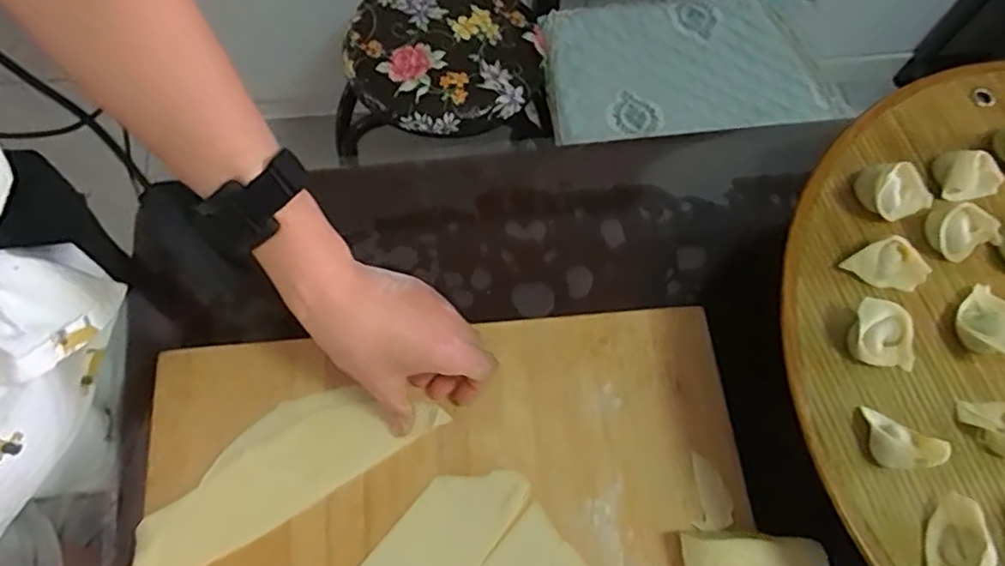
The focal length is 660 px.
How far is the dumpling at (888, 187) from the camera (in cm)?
42.5
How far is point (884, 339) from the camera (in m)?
0.374
